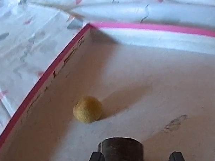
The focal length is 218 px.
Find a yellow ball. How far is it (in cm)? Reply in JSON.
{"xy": [88, 109], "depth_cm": 19.0}
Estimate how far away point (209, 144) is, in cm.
17.7
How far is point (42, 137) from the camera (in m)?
0.203
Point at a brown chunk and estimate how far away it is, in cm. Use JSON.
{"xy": [121, 157], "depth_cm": 14.2}
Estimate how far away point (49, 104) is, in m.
0.229
